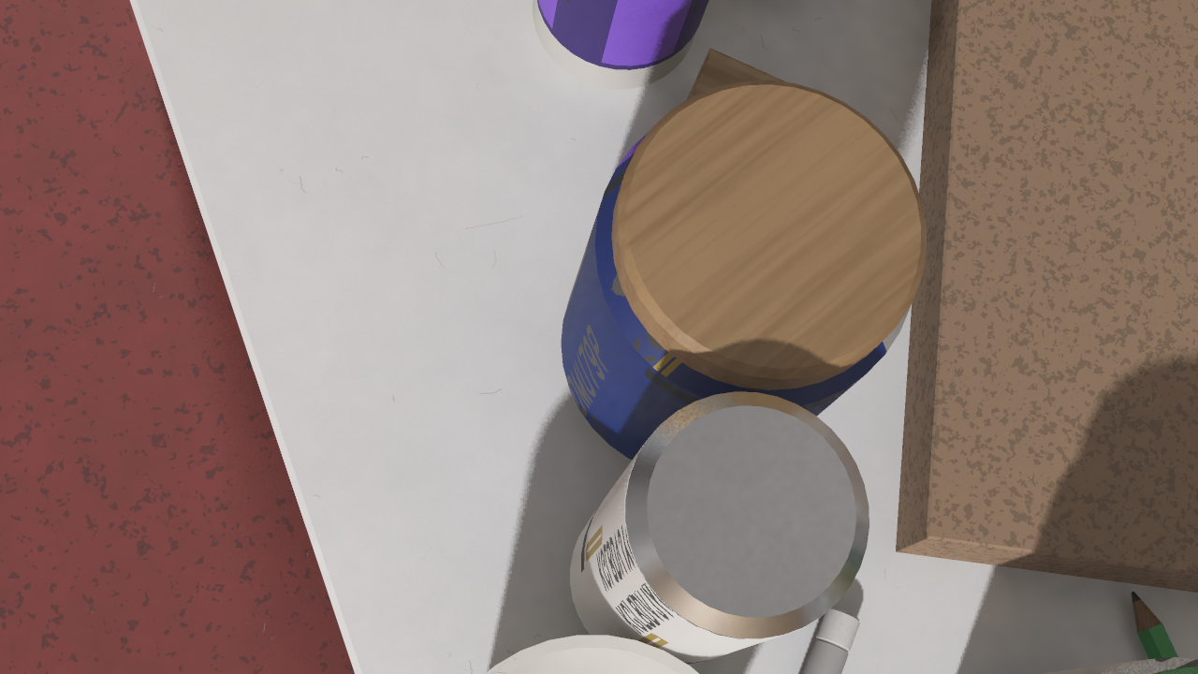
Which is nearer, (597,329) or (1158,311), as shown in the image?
(597,329)

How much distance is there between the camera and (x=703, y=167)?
36.6 centimetres

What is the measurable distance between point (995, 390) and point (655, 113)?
0.449 feet

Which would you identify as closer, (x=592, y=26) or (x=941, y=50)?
(x=592, y=26)

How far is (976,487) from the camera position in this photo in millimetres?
446

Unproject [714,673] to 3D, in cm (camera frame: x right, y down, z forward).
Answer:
(3.3, 9.7, 45.5)

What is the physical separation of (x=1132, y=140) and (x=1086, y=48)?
32 millimetres

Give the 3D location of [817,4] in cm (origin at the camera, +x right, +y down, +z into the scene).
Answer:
(7.2, -10.9, 51.4)

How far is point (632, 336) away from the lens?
0.37m

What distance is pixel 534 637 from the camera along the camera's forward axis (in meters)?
0.45

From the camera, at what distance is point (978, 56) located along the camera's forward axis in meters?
0.48

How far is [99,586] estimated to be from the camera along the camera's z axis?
3.387ft

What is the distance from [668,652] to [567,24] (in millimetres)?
192

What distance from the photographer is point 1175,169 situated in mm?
478

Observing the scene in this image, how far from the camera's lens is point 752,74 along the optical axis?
18.68 inches

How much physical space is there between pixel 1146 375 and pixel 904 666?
0.11 metres

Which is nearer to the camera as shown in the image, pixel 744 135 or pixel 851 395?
pixel 744 135

